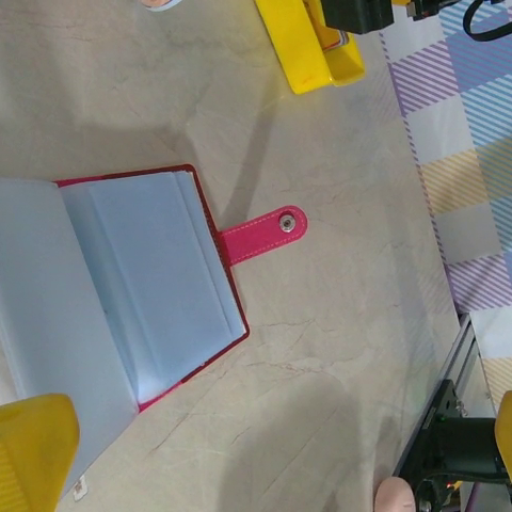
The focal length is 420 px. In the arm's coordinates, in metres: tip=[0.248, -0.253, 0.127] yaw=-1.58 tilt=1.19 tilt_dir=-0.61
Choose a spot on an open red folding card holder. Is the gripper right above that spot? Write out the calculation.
Open red folding card holder: at (149, 288)
Where the gripper would land: (40, 427)
Offset right in the image ≈ 0.028 m
Offset up in the image ≈ 0.059 m
Image right, in the arm's axes = (cos(yaw), sin(yaw)) = (cos(-1.58), sin(-1.58)) = (-0.009, -1.000)
Image up, in the arm's axes = (-sin(yaw), cos(yaw)) = (1.000, -0.009)
Move = offset right × image right + offset up × image up = 0.028 × (-0.009, -1.000) + 0.059 × (1.000, -0.009) = (0.059, -0.029) m
Goal = tip + move = (0.248, -0.253) + (0.059, -0.029) = (0.307, -0.282) m
Distance to move = √(0.059² + (-0.029)²) = 0.066 m
Lined up (within 0.02 m)? 0.066 ≥ 0.02, so no
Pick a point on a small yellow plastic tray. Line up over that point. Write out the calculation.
Small yellow plastic tray: at (307, 66)
Where the gripper would land: (40, 427)
Offset right in the image ≈ 0.130 m
Offset up in the image ≈ 0.271 m
Image right, in the arm's axes = (cos(yaw), sin(yaw)) = (cos(-1.58), sin(-1.58)) = (-0.009, -1.000)
Image up, in the arm's axes = (-sin(yaw), cos(yaw)) = (1.000, -0.009)
Move = offset right × image right + offset up × image up = 0.130 × (-0.009, -1.000) + 0.271 × (1.000, -0.009) = (0.270, -0.132) m
Goal = tip + move = (0.248, -0.253) + (0.270, -0.132) = (0.518, -0.385) m
Distance to move = √(0.270² + (-0.132)²) = 0.301 m
Lined up already (within 0.02 m)? 0.301 ≥ 0.02, so no
